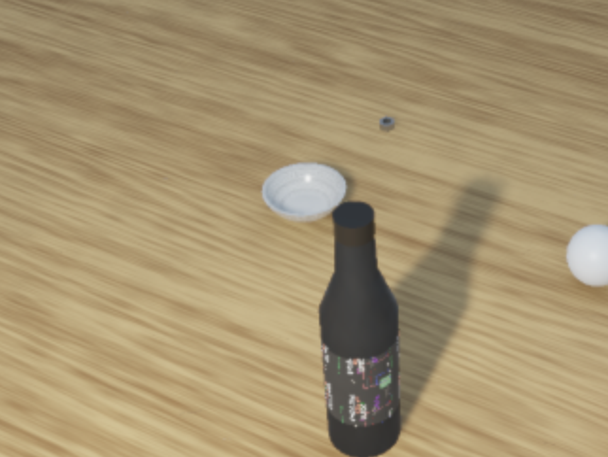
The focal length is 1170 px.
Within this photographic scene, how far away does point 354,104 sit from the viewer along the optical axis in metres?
1.327

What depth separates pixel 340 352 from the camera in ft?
2.877

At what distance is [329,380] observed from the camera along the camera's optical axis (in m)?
0.911

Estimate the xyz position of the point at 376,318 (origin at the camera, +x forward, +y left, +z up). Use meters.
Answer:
(0.860, -0.053, -0.065)

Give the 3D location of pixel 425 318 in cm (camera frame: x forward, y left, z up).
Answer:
(106.5, -11.0, -8.2)

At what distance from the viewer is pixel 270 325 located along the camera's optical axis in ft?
3.518

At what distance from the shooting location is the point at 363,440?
0.938 metres

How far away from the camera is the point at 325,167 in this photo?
120.1cm

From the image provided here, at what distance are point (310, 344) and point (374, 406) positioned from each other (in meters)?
0.150

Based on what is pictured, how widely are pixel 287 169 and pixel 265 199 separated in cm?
5.3

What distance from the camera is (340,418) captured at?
92.9cm

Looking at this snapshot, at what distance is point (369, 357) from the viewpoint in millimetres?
877

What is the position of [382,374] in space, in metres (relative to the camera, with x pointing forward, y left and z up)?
(0.894, -0.060, -0.111)

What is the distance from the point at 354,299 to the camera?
2.792 ft
